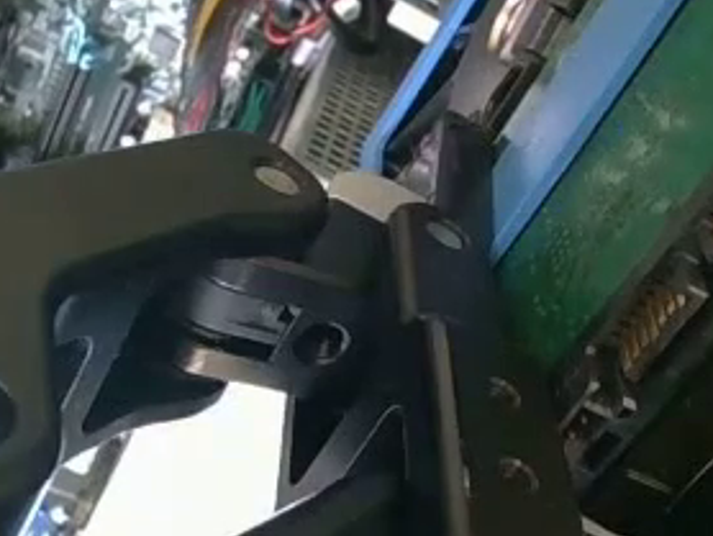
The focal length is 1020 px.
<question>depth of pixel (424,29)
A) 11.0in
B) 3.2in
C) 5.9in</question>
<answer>A)</answer>
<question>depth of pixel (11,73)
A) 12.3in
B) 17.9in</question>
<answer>B)</answer>
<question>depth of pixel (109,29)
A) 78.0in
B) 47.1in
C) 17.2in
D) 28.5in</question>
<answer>C)</answer>
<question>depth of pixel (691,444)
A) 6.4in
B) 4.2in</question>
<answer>B)</answer>
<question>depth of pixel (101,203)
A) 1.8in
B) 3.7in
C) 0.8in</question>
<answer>B)</answer>
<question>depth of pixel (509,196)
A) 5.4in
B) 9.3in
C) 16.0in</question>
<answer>A)</answer>
